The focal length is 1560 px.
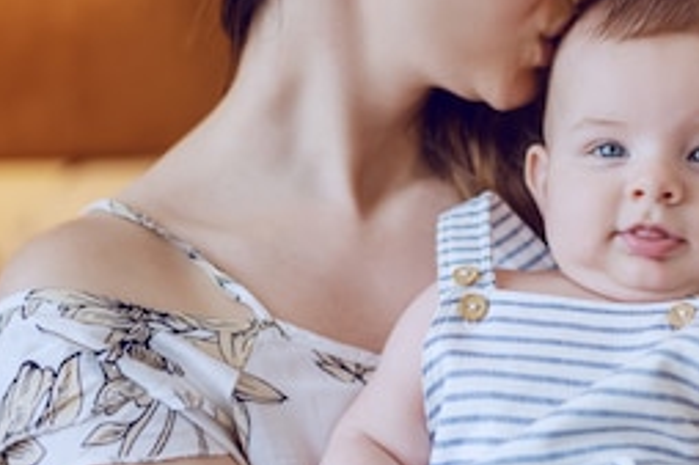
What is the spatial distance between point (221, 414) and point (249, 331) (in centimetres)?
8

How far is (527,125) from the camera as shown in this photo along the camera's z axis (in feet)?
4.17

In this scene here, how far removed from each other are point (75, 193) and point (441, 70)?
175 cm

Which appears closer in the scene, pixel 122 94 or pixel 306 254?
pixel 306 254

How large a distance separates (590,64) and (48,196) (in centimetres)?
193

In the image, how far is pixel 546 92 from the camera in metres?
1.17

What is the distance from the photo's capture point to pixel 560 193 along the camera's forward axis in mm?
1063

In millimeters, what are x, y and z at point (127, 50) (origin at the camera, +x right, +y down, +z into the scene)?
(-410, -339, 2988)

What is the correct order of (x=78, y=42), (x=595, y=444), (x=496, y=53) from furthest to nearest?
1. (x=78, y=42)
2. (x=496, y=53)
3. (x=595, y=444)

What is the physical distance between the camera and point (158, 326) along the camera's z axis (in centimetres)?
109

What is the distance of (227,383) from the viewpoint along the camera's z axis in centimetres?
108

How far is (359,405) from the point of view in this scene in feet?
3.46

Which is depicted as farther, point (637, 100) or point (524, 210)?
point (524, 210)

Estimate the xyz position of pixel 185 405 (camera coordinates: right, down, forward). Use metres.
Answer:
(-0.10, 0.11, 1.03)

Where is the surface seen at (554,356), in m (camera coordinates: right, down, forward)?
(0.13, 0.08, 1.00)

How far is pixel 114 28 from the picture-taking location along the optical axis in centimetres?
298

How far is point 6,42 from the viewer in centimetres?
299

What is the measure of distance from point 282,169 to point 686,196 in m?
0.37

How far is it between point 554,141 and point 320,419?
0.83ft

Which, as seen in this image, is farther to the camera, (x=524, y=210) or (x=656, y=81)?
(x=524, y=210)

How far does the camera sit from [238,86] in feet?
4.26

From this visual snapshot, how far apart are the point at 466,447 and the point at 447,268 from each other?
14cm

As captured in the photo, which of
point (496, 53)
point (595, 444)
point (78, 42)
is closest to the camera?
point (595, 444)
